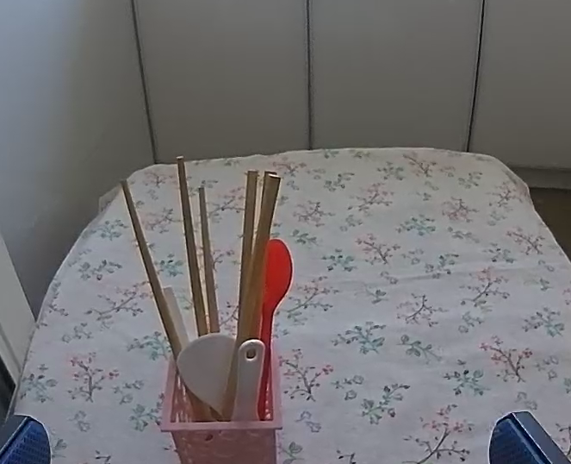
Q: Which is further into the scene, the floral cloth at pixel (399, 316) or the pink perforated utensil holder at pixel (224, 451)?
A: floral cloth
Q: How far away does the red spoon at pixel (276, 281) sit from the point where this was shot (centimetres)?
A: 37.2
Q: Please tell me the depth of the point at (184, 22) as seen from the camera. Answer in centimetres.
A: 116.0
